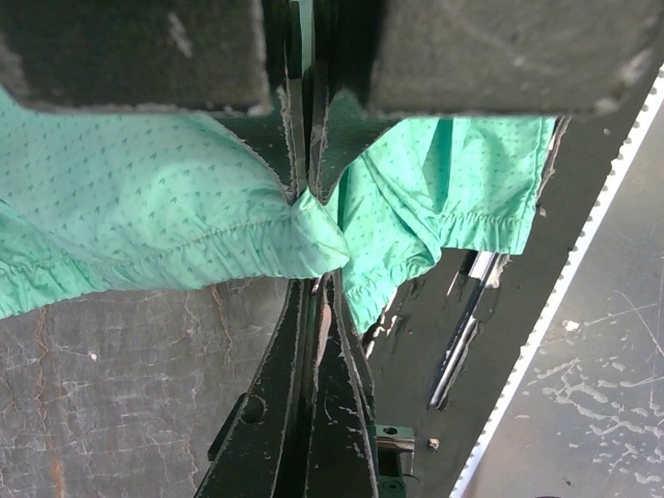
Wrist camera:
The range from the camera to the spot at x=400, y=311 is 30.1 cm.
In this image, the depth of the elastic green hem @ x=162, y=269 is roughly 17.4 cm.
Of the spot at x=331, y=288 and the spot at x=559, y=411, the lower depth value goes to the spot at x=331, y=288.
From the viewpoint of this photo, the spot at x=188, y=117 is 15.4 cm away.
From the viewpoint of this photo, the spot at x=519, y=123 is 26.2 cm away.
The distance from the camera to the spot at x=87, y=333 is 25.2 cm.
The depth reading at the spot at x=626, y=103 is 29.2 cm.
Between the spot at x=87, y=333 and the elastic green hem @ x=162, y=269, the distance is 11.6 cm.
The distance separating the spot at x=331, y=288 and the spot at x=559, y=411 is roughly 28.6 cm.
